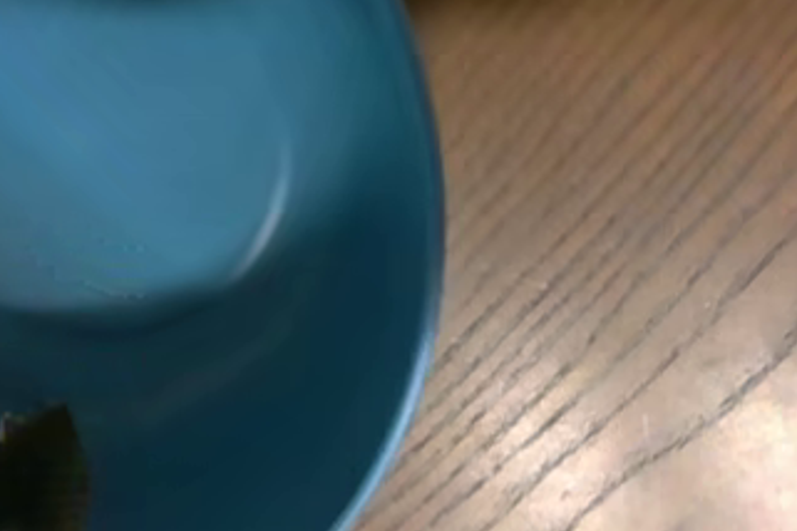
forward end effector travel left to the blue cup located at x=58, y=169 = 84 mm
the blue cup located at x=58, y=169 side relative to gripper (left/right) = left
